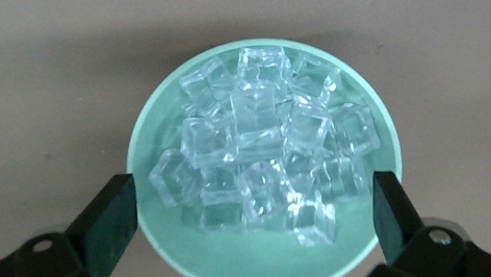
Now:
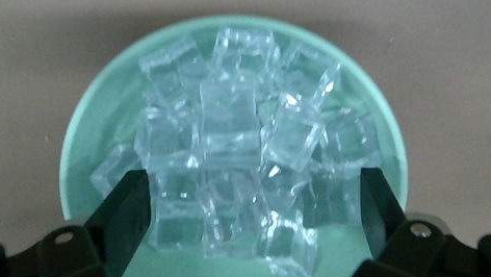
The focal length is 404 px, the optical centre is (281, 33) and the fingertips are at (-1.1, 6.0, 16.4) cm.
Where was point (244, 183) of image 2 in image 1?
[272, 170]
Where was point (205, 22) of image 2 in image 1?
[228, 46]
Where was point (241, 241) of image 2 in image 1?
[274, 217]
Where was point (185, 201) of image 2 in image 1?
[224, 190]
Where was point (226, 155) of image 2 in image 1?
[254, 150]
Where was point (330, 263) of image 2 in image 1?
[347, 231]
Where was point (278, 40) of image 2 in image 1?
[288, 53]
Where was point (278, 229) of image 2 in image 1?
[302, 208]
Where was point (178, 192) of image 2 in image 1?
[219, 182]
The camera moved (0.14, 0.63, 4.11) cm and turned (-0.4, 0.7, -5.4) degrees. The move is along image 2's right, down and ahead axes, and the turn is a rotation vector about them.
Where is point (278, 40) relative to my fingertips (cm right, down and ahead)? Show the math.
In image 1: (288, 53)
Lens distortion: small
Corrected for the turn = (288, 53) rotated by (0.4, -0.7, 5.4) degrees = (281, 51)
Disparity in y = 51 - 40 = 11 px
Pixels from centre = 51 - 33 = 18 px
Depth = (focal length * move down - pixels from centre * move ahead) / disparity = (404 * 0.63 - 18 * 4.11) / 11 = (254.52 - 73.98) / 11 = 180.54 / 11 = 16.4 cm
Right of the camera = (x - centre x) * depth / focal length = (278 - 281) * 16.4 / 404 = -0.1 cm
Down from the camera = (y - centre y) * depth / focal length = (40 - 33) * 16.4 / 404 = 0.3 cm
From the fingertips = (right, down, depth) - fingertips = (-0.1, 0.3, 16.4) - (-1.1, 6.0, 16.4) = (1.0, -5.7, 0.0) cm
If I closed now, would that point be between the fingertips? no
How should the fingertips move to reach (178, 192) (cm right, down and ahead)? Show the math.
In image 1: (219, 182)
Lens distortion: small
Corrected for the turn = (219, 182) rotated by (0.4, -0.7, 5.4) degrees = (200, 172)
Disparity in x = 200 - 178 = 22 px
Pixels from centre = 200 - 281 = -81 px
Depth = (focal length * move right - pixels from centre * move ahead) / disparity = (404 * 0.14 - (-81) * 4.11) / 22 = (56.56 - (-332.91)) / 22 = 389.47 / 22 = 17.7 cm
Right of the camera = (x - centre x) * depth / focal length = (178 - 281) * 17.7 / 404 = -4.5 cm
Down from the camera = (y - centre y) * depth / focal length = (192 - 33) * 17.7 / 404 = 7.0 cm
From the fingertips = (right, down, depth) - fingertips = (-4.5, 7.0, 17.7) - (-1.1, 6.0, 16.4) = (-3.4, 1.0, 1.3) cm
If I closed now, would that point be between the fingertips? maybe
